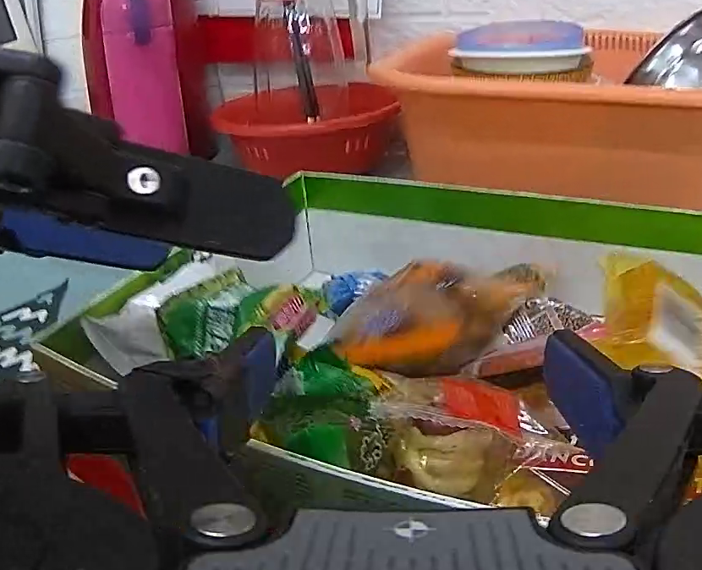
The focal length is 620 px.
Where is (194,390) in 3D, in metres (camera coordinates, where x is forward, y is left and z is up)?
(0.099, 0.025, -0.017)

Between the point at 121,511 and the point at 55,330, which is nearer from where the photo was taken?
the point at 121,511

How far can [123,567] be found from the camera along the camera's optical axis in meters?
0.053

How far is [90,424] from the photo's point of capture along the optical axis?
3.40 inches

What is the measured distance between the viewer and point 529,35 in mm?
432

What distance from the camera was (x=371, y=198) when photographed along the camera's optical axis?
1.188 ft

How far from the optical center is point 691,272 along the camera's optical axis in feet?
0.953

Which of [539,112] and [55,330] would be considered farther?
[539,112]

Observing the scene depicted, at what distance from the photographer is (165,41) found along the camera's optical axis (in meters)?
0.484

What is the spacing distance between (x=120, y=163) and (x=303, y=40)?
1.575 feet

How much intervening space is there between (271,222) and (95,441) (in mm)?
82

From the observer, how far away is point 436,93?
0.354 metres

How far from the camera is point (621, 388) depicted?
98 mm

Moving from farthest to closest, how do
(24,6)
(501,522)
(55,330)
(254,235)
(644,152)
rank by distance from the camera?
(24,6)
(644,152)
(55,330)
(254,235)
(501,522)

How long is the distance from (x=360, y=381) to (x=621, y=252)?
7.07 inches

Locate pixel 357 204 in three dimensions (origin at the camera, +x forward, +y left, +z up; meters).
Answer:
(0.369, -0.004, 0.047)

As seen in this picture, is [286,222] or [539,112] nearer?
[286,222]

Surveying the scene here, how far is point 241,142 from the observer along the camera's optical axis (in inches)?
21.15

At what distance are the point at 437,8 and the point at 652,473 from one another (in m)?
0.592

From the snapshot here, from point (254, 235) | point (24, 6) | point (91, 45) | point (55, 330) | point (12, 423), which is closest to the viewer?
point (12, 423)

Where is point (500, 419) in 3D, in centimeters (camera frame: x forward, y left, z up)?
(19.4, -4.6, -4.4)

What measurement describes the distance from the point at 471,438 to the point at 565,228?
0.543 ft

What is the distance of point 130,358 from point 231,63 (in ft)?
1.647
